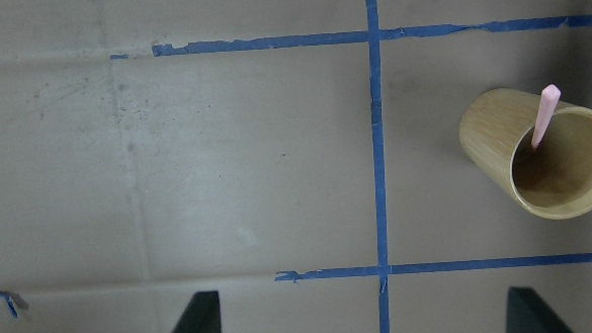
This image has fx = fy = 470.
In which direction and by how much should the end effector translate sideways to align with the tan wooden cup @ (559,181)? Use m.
0.179 m right.

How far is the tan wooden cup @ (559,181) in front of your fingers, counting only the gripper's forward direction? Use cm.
22.4 cm.

